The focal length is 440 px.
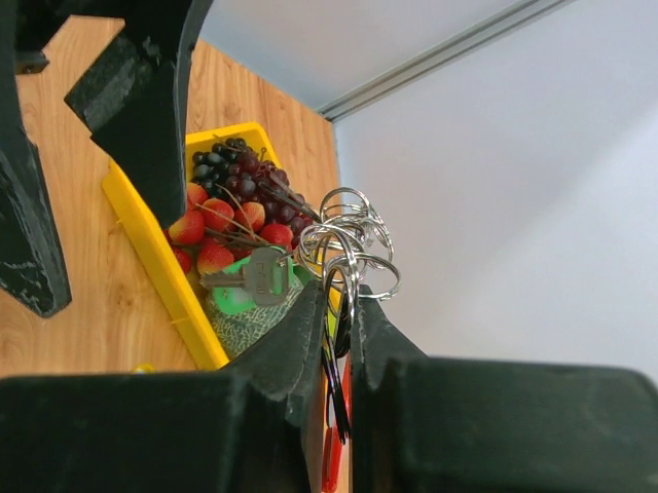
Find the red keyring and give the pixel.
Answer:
[333,452]

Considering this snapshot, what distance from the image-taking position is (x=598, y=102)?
64.2 centimetres

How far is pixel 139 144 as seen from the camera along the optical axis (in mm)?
210

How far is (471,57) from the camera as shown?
782 mm

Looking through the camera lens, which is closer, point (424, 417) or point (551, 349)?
point (424, 417)

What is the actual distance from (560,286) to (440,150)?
0.308 m

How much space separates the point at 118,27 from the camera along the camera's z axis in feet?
1.806

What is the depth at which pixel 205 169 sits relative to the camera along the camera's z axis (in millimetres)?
558

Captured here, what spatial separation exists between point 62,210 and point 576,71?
72.7 cm

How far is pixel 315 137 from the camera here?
2.806 feet

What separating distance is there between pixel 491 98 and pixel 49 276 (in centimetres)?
75.6

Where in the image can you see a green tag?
(232, 299)

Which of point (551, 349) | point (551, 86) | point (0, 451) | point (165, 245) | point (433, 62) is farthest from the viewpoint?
point (433, 62)

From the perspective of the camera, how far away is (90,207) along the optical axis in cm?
46.4

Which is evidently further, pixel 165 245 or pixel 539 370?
pixel 165 245

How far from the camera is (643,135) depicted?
0.602m

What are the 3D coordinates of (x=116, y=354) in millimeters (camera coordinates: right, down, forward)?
(-214, 109, 447)

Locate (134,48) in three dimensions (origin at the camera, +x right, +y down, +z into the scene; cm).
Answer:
(-8.5, -8.6, 19.1)

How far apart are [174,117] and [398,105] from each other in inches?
28.44
